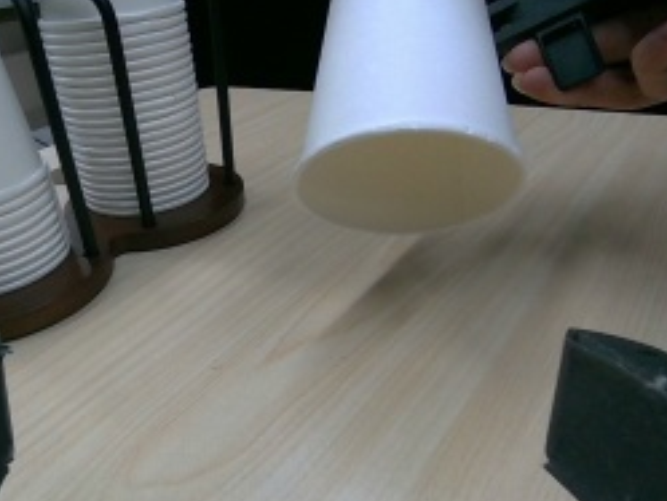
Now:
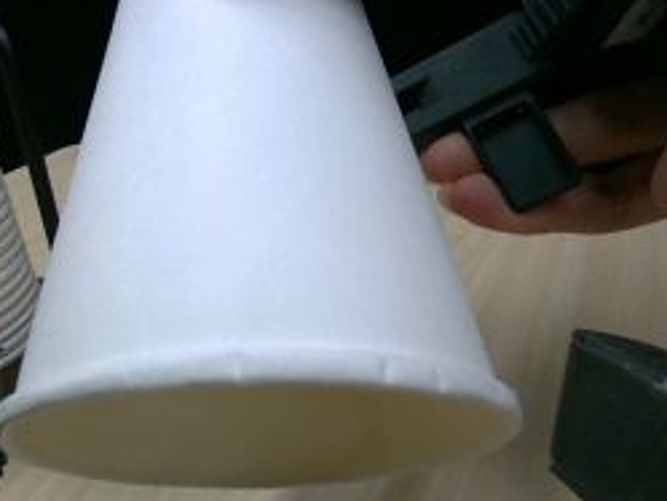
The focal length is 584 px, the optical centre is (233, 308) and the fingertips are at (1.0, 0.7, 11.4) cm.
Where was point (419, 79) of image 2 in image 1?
[511, 3]
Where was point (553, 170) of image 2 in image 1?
[590, 63]
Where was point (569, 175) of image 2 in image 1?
[599, 67]
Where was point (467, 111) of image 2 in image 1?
[539, 25]
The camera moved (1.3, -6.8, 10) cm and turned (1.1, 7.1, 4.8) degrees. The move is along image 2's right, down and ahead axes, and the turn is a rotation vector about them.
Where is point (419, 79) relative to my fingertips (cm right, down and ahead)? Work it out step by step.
Same point in image 1: (511, 3)
Lens distortion: small
With the camera's turn undone = (511, 3) rotated by (-1.1, -7.1, -4.8) degrees = (401, 13)
Disparity in y = 13 - 79 = -66 px
Pixels from centre = 13 - 308 = -295 px
Depth = (focal length * move down - pixels from centre * move ahead) / disparity = (584 * (-6.8) - (-295) * 10) / (-66) = (-3971.2 - (-2950)) / (-66) = -1021.2 / (-66) = 15.5 cm
Right of the camera = (x - centre x) * depth / focal length = (419 - 233) * 15.5 / 584 = 4.9 cm
Down from the camera = (y - centre y) * depth / focal length = (79 - 308) * 15.5 / 584 = -6.1 cm
From the fingertips = (right, down, depth) - fingertips = (4.9, -6.1, 15.5) - (1.0, 0.7, 11.4) = (3.9, -6.8, 4.1) cm
Would the fingertips close on that exact spot? no
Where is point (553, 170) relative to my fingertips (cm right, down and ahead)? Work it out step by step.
Same point in image 1: (590, 63)
Lens distortion: small
With the camera's turn undone = (590, 63) rotated by (-1.1, -7.1, -4.8) degrees = (476, 67)
Disparity in y = 67 - 170 = -103 px
Pixels from centre = 67 - 308 = -241 px
Depth = (focal length * move down - pixels from centre * move ahead) / disparity = (584 * (-6.8) - (-241) * 10) / (-103) = (-3971.2 - (-2410)) / (-103) = -1561.2 / (-103) = 15.2 cm
Right of the camera = (x - centre x) * depth / focal length = (553 - 233) * 15.2 / 584 = 8.3 cm
Down from the camera = (y - centre y) * depth / focal length = (170 - 308) * 15.2 / 584 = -3.6 cm
From the fingertips = (right, down, depth) - fingertips = (8.3, -3.6, 15.2) - (1.0, 0.7, 11.4) = (7.3, -4.3, 3.8) cm
Would the fingertips close on that exact spot? no
